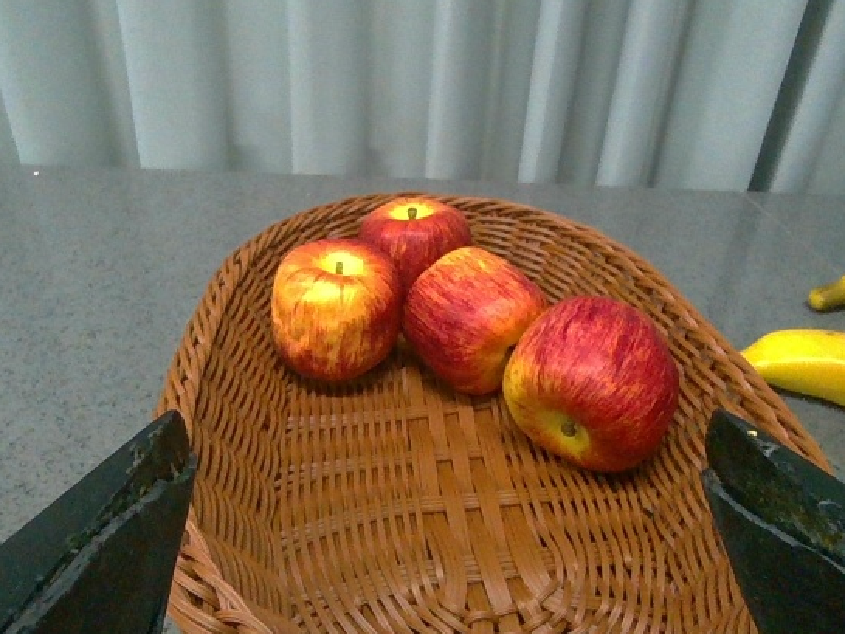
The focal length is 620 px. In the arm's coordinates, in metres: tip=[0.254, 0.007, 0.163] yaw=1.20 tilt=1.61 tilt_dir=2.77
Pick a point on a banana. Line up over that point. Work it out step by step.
Banana: at (827, 365)
Spot straight below the gripper: below the image
Gap right in the image ≈ 0.240 m
Gap up in the image ≈ 0.197 m
Image right, in the arm's axes = (cos(yaw), sin(yaw)) = (cos(1.20), sin(1.20)) = (0.362, 0.932)
Image up, in the arm's axes = (-sin(yaw), cos(yaw)) = (-0.932, 0.362)
Move = gap right × image right + gap up × image up = 0.240 × (0.362, 0.932) + 0.197 × (-0.932, 0.362) = (-0.097, 0.295) m
New position = tip + move = (0.254, 0.007) + (-0.097, 0.295) = (0.157, 0.302) m
Length of the move = √((-0.097)² + 0.295²) = 0.311 m
Already lined up (within 0.02 m)? 0.311 ≥ 0.02, so no
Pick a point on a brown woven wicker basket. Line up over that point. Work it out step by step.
Brown woven wicker basket: at (379, 512)
Spot straight below the gripper: below the image
Gap right in the image ≈ -0.006 m
Gap up in the image ≈ 0.103 m
Image right, in the arm's axes = (cos(yaw), sin(yaw)) = (cos(1.20), sin(1.20)) = (0.362, 0.932)
Image up, in the arm's axes = (-sin(yaw), cos(yaw)) = (-0.932, 0.362)
Move = gap right × image right + gap up × image up = -0.006 × (0.362, 0.932) + 0.103 × (-0.932, 0.362) = (-0.098, 0.032) m
New position = tip + move = (0.254, 0.007) + (-0.098, 0.032) = (0.156, 0.039) m
Length of the move = √((-0.098)² + 0.032²) = 0.103 m
Already lined up (within 0.02 m)? 0.103 ≥ 0.02, so no
